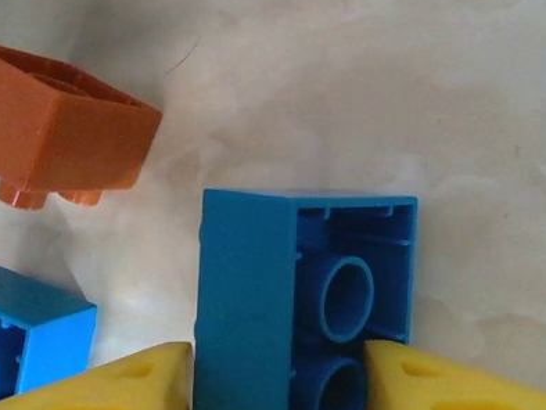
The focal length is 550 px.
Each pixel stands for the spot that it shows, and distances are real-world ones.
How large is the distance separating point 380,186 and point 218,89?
4.0 centimetres

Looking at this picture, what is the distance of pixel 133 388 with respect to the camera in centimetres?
7.5

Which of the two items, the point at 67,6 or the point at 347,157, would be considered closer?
the point at 347,157

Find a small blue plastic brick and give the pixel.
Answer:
(302,255)

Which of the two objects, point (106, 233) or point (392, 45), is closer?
point (392, 45)

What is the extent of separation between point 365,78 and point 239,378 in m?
0.06

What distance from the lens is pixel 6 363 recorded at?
0.11m

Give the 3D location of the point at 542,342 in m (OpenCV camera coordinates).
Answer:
(0.046, 0.023, 0.094)

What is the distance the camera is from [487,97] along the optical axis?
0.10 metres

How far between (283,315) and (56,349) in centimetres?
6.3

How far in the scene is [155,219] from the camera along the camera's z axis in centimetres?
12.3

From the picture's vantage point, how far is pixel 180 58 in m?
0.12

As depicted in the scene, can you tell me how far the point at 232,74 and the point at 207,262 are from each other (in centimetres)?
4.9

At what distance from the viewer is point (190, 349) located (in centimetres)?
8.9

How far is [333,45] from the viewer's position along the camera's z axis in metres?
0.10

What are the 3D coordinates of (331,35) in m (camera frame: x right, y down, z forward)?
(0.012, -0.034, 0.105)

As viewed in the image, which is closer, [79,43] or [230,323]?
[230,323]

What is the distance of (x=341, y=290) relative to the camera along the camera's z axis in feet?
0.29
